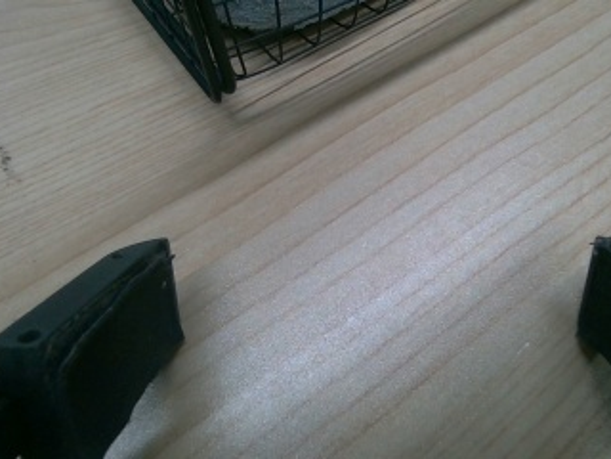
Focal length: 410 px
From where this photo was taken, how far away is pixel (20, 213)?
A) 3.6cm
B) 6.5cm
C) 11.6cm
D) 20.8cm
C)
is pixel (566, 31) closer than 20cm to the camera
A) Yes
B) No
A)
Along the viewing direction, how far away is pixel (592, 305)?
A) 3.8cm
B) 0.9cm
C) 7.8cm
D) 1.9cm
C)
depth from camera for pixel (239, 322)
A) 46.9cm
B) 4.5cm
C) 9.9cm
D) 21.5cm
C)
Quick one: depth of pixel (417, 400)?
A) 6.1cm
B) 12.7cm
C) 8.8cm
C)
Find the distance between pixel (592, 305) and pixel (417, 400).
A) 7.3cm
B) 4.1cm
B)
